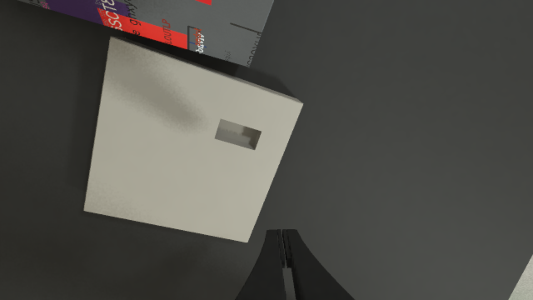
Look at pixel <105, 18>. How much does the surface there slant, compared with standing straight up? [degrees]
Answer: 39
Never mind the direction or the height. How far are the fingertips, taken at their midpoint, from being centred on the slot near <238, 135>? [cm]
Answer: 3.9
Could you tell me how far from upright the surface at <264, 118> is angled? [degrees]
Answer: 90
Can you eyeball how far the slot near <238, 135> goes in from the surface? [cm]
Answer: 1.0
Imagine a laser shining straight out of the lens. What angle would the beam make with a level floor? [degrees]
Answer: 67
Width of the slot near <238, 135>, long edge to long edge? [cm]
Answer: 1.3
